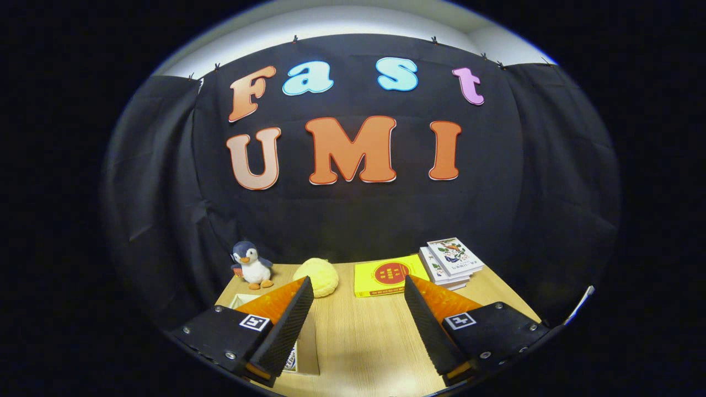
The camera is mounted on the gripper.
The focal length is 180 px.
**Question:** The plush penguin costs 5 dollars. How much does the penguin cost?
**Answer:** The penguin costs 5 dollars.

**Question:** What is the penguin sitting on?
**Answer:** The wooden table

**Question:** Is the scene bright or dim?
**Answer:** Brightly lit

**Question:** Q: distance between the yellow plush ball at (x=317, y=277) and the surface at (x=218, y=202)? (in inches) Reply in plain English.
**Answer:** ~29.5 inches

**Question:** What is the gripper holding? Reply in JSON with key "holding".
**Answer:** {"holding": null}

